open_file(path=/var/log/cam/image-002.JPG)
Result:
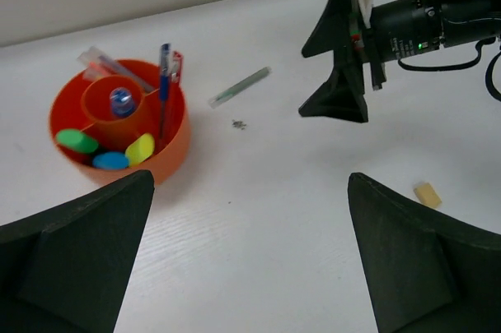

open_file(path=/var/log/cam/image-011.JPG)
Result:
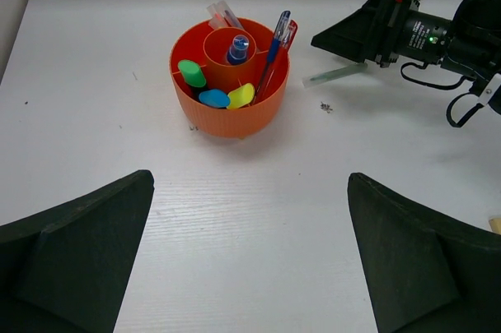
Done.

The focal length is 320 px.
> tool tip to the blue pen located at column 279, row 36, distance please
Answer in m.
0.290
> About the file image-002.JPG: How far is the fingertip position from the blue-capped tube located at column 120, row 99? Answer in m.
0.214
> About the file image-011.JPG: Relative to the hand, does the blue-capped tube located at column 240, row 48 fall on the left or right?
left
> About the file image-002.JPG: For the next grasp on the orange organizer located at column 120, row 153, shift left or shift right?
left
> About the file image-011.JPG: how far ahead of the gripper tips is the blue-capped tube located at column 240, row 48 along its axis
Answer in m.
0.203
